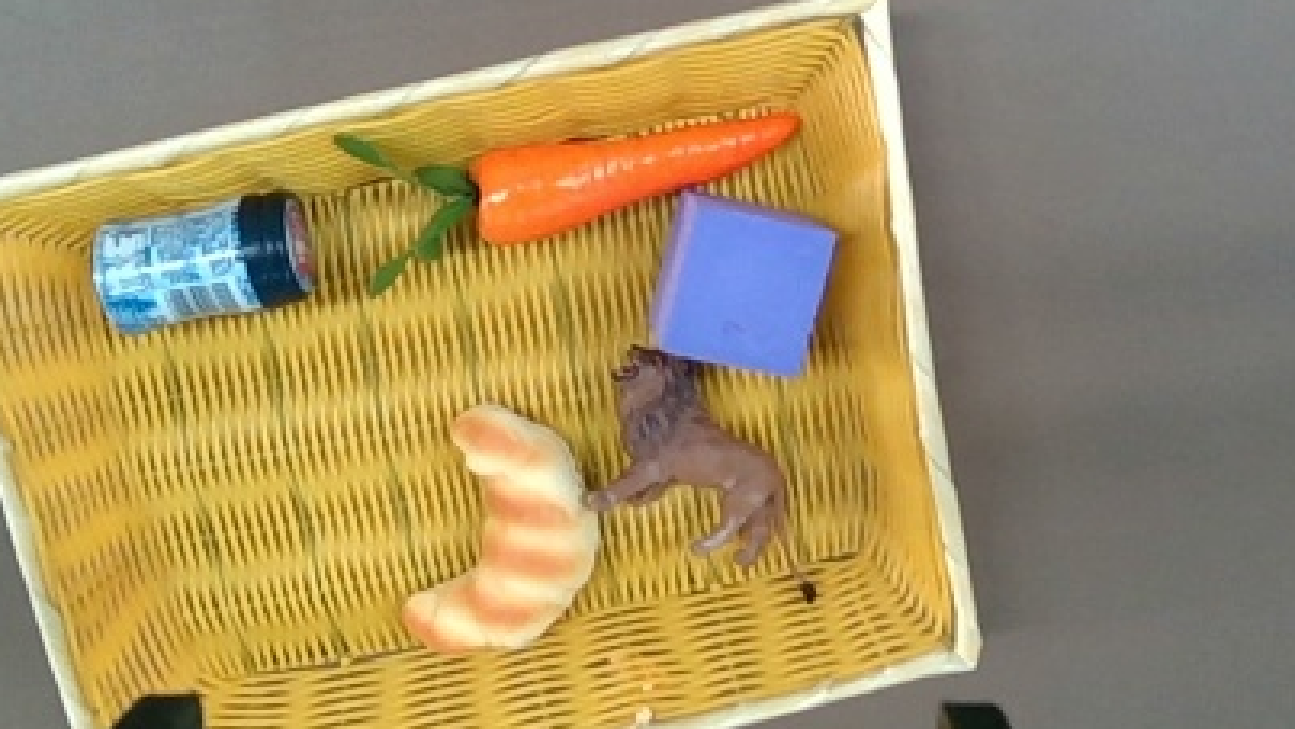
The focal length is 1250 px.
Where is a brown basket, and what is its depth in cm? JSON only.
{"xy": [232, 496], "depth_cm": 56.9}
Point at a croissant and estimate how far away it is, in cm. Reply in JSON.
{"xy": [541, 537], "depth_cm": 54.7}
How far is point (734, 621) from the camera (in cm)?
57.1
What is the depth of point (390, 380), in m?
0.56
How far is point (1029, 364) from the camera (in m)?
0.57
